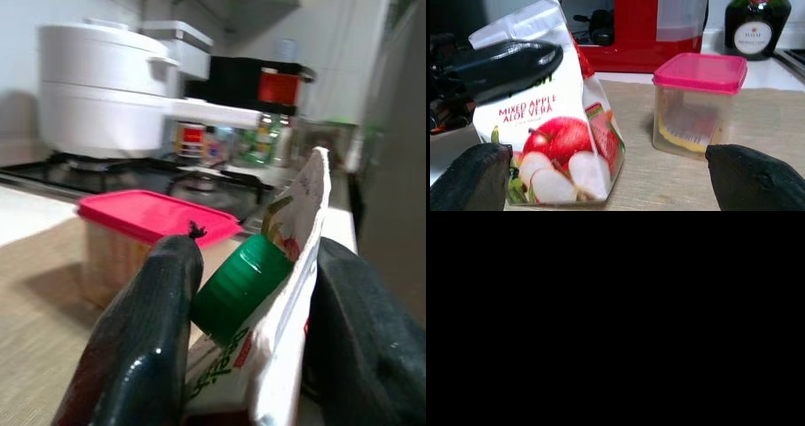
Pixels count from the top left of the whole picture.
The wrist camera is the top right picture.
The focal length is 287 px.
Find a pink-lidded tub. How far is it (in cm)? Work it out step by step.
Location: (697, 106)
Edge pixels: (655, 93), (731, 111)
Apparent size = √((731 − 655)² + (111 − 93)²) = 78 px
True size ≈ 5.7 cm
Depth = focal length × true size ÷ apparent size = 287 × 5.7 ÷ 78 = 21.0 cm
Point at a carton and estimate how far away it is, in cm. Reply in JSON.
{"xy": [564, 135], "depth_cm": 16.2}
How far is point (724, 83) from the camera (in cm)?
19.8
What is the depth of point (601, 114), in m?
0.183
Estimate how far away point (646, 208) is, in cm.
17.3
